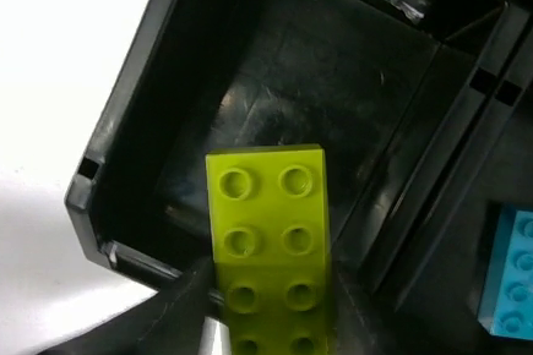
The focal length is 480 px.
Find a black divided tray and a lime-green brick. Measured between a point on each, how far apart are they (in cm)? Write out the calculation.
Black divided tray: at (268, 43), depth: about 23.7 cm
Lime-green brick: at (268, 192), depth: about 13.8 cm
Gap across the image: about 7.8 cm
Depth gap = 23.7 - 13.8 = 9.9 cm
Straight-line distance = sqrt(gap across the image^2 + depth gap^2) = sqrt(7.8^2 + 9.9^2) = 12.6 cm
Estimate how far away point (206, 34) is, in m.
0.206
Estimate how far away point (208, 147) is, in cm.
24.7
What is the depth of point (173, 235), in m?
0.245
